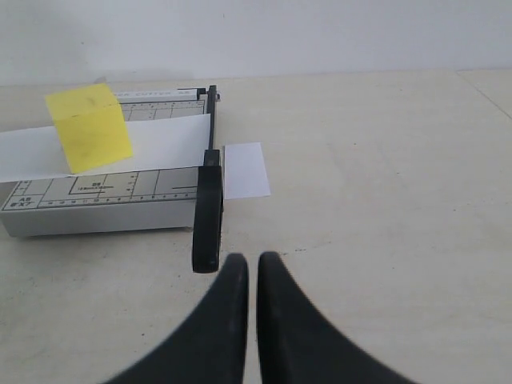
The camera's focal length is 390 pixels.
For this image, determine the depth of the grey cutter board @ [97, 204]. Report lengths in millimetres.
Its depth is about 349 millimetres.

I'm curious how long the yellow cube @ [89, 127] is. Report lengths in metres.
It's about 0.082 metres long.

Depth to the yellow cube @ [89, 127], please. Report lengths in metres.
It's about 0.367 metres away.

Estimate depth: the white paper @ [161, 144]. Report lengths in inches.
Close to 16.7 inches.

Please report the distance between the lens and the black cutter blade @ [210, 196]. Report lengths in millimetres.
About 298 millimetres from the camera.

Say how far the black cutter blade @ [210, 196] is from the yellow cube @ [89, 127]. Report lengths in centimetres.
Roughly 15.0 centimetres.

